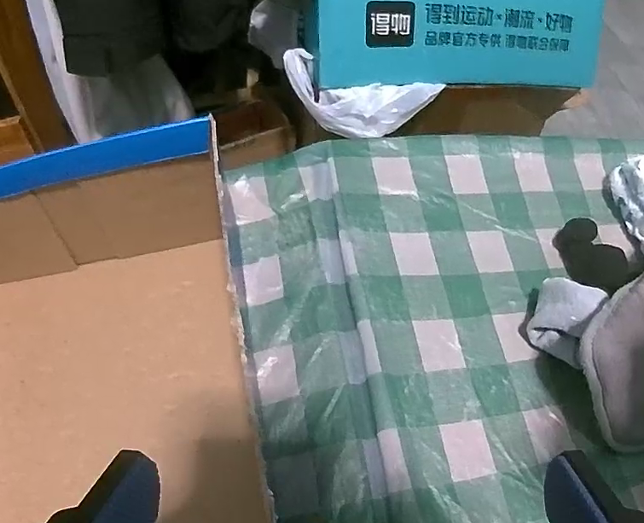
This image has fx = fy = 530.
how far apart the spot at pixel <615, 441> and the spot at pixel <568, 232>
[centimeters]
Roughly 15.7 centimeters in a straight line.

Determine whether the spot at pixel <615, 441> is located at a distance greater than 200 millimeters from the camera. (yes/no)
Yes

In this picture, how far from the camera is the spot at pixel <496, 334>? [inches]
Looks like 13.0 inches.

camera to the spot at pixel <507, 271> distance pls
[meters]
0.360 meters, roughly.

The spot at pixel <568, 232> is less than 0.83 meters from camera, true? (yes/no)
Yes

